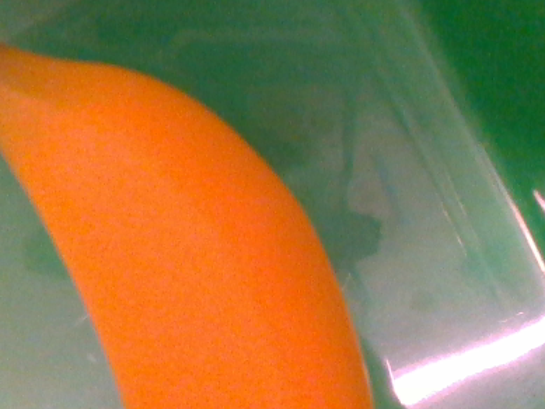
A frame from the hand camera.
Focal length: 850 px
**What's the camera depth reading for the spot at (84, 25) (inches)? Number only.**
7.0

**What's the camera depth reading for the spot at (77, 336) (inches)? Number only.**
7.4

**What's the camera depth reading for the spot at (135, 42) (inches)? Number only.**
7.1

